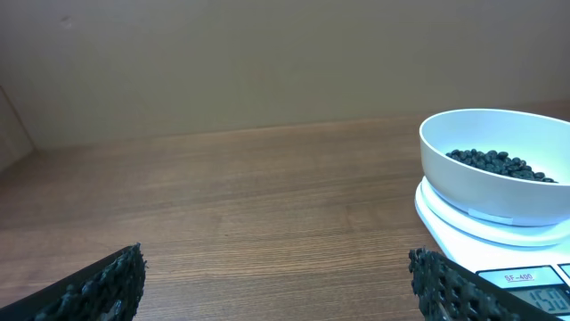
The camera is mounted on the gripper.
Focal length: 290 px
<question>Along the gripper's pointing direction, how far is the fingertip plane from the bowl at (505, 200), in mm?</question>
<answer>That'd be 133 mm.</answer>
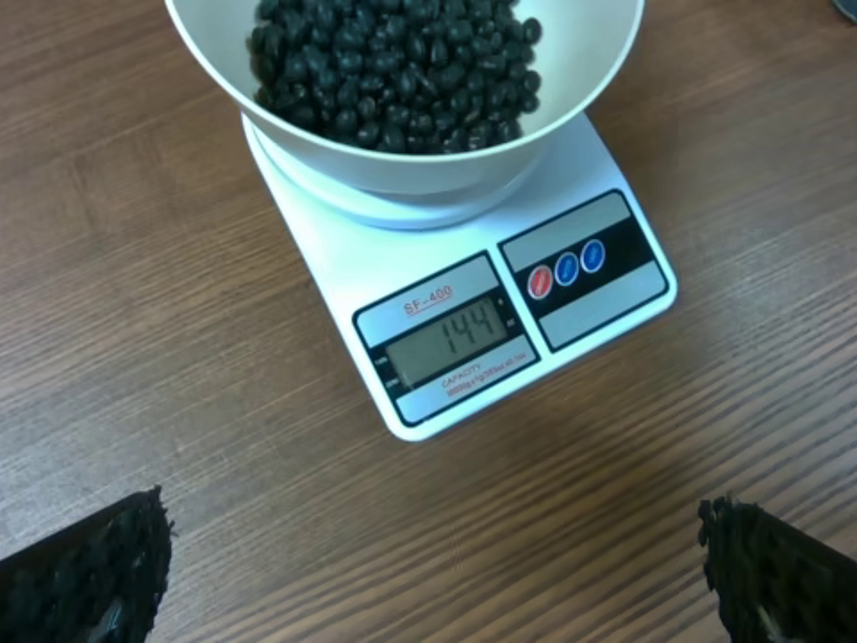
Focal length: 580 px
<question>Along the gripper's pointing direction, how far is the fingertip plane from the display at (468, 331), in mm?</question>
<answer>That'd be 156 mm.</answer>
